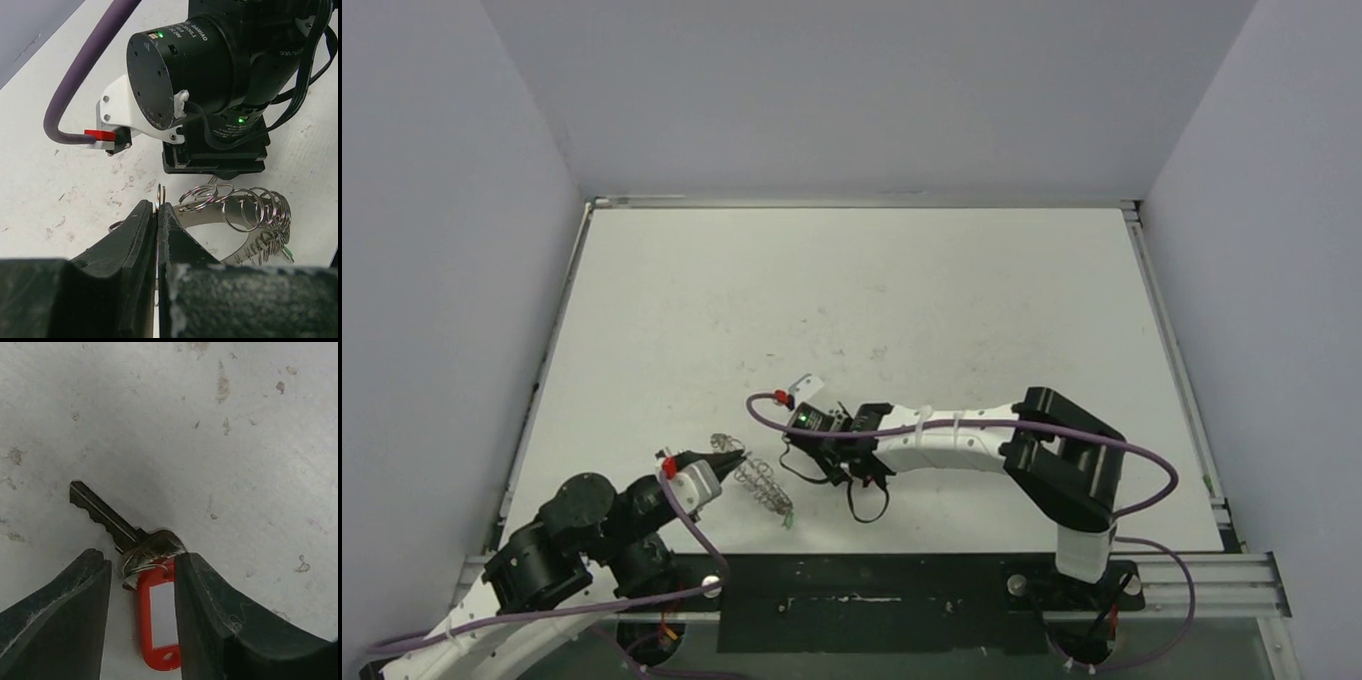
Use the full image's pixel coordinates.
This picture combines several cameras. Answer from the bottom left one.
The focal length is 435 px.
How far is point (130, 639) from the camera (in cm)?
17.0
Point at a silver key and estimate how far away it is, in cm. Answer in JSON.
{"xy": [104, 516], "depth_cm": 15.0}
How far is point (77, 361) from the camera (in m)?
0.13
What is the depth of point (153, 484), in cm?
15.0
